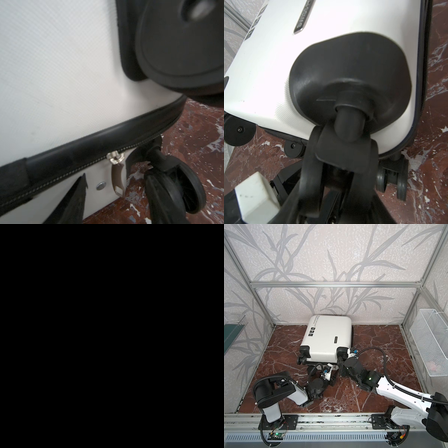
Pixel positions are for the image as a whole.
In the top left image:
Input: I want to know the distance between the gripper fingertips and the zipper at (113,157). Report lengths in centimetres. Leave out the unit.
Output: 2.3
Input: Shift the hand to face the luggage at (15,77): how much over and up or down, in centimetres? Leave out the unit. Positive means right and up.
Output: (-4.2, 7.6)
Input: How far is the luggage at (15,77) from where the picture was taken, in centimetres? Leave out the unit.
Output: 5.3
